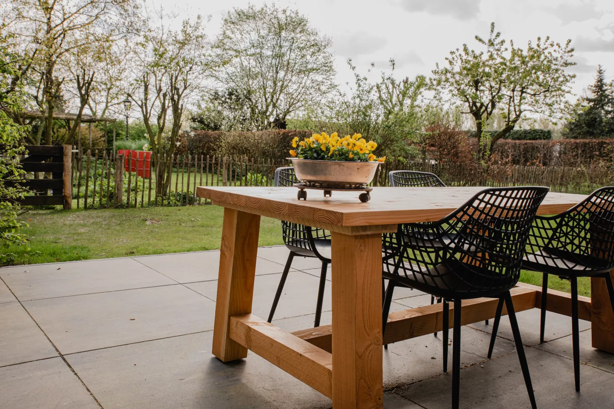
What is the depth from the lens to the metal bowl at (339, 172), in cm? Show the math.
Edges: (288, 158), (379, 163)
Real size across the view ≈ 37.8 cm
Size in pixels = √((379 - 288)² + (163 - 158)²) = 91 px
Focal length ≈ 480 px
Distance = focal length · real size / size in pixels = 480 · 37.8 / 91 = 199.4 cm
